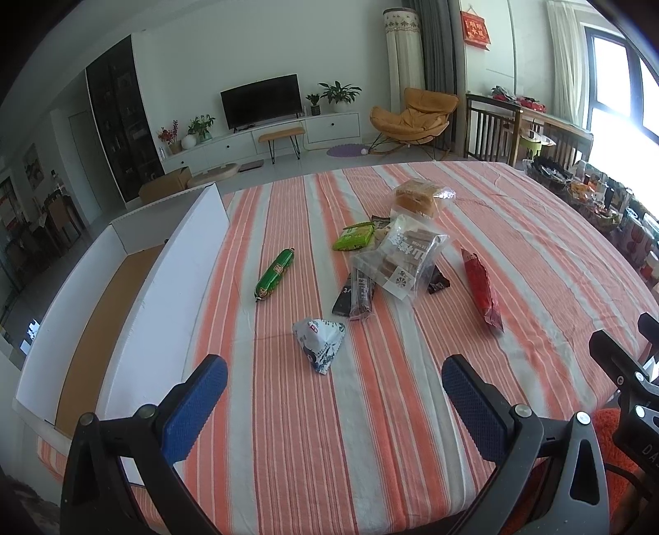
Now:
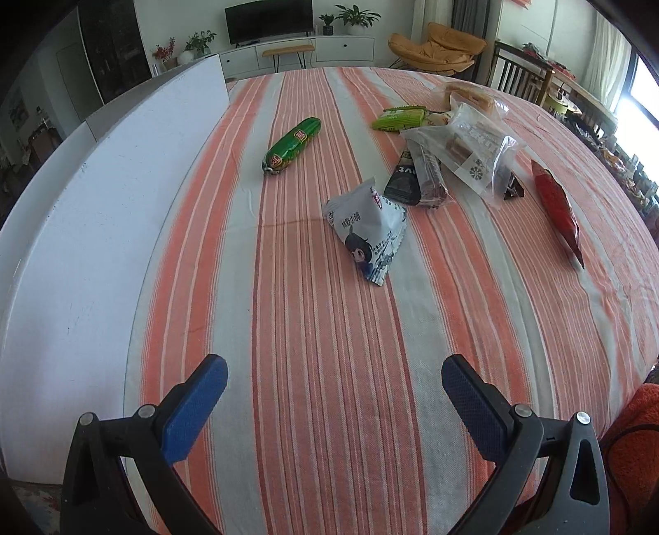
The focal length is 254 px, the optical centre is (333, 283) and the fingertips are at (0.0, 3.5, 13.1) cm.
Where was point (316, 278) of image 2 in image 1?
[288, 372]
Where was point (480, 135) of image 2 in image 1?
[409, 245]
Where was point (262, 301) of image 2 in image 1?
[257, 389]
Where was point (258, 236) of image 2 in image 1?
[255, 345]
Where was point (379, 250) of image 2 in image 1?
[321, 354]
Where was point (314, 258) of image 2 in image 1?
[287, 359]
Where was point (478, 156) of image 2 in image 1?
[402, 268]
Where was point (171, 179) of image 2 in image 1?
[194, 300]
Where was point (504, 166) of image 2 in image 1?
[431, 265]
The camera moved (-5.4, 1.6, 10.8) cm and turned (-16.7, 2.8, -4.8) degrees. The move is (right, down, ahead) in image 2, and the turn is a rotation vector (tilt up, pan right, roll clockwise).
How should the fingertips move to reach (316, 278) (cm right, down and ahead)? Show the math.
Match in image 1: (288, 372)
Lens distortion: too large to triangulate
Estimated depth ≈ 15.5 cm
Right of the camera = (x - centre x) · depth / focal length = (316 - 333) · 15.5 / 254 = -1.0 cm
Down from the camera = (y - centre y) · depth / focal length = (278 - 283) · 15.5 / 254 = -0.3 cm
Offset = (right, down, depth) - fingertips = (-1.0, -0.3, 15.5) - (0.0, 3.5, 13.1) = (-1.0, -3.8, 2.4) cm
If I closed now, would that point be between the fingertips? no
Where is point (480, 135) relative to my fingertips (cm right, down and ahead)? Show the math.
Match in image 1: (409, 245)
Lens distortion: too large to triangulate
Estimated depth ≈ 18.7 cm
Right of the camera ≈ 14.5 cm
Down from the camera ≈ -14.6 cm
Offset = (right, down, depth) - fingertips = (14.5, -14.6, 18.7) - (0.0, 3.5, 13.1) = (14.5, -18.1, 5.6) cm
If I closed now, would that point be between the fingertips? no
